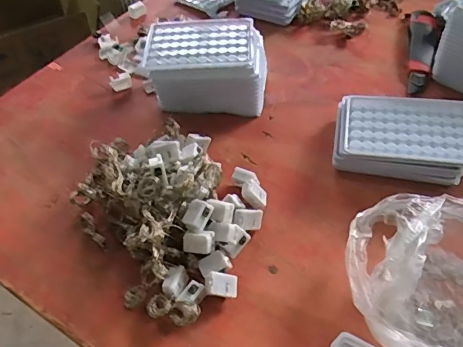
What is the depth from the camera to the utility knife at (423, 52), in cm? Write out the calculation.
Opposite edges: (420, 10), (418, 91)
True size parallel to the image plane ≈ 11.1 cm
Size in the image = √((420 - 418)² + (91 - 10)²) = 81 px
Focal length ≈ 440 px
Depth = focal length · true size / size in the image = 440 · 11.1 / 81 = 60.3 cm
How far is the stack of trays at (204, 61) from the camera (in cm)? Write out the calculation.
Opposite edges: (141, 65), (267, 65)
True size parallel to the image plane ≈ 15.8 cm
Size in the image = 267 - 141 = 126 px
Depth = focal length · true size / size in the image = 440 · 15.8 / 126 = 55.2 cm
